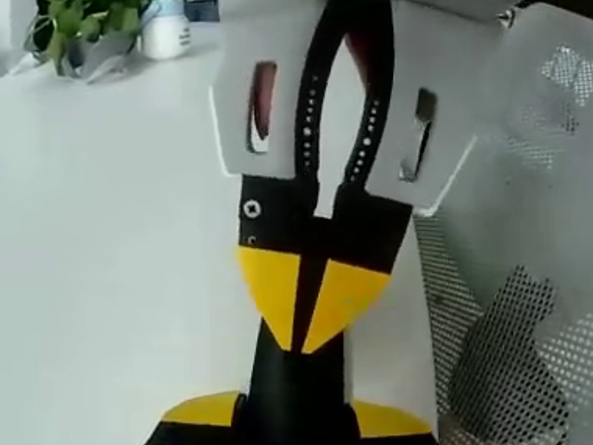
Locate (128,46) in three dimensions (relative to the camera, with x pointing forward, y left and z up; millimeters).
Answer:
(476, 301, 322)

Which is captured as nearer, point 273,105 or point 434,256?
point 273,105

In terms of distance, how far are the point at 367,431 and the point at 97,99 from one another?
19.78 inches

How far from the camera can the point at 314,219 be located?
10.2cm

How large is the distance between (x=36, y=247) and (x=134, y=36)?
51.7 cm

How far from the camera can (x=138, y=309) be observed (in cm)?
14.8

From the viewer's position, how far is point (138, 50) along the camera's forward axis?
1.947 feet

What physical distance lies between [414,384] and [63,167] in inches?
12.49

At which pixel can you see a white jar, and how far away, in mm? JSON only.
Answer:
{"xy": [164, 2], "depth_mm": 514}

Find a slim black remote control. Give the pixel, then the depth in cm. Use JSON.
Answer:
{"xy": [295, 372], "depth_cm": 11.3}

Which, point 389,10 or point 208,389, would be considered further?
point 208,389

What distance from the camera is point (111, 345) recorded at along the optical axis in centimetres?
12.9

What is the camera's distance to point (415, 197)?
3.65 inches

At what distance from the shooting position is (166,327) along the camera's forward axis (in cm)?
14.3

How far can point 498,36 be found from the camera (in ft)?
0.220

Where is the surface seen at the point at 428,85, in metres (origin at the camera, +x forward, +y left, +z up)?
(0.079, -0.035, 0.037)

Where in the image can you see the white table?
(16, 302)

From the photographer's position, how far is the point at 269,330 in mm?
133

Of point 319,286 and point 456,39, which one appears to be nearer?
point 456,39

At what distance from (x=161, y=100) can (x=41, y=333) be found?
0.337 meters
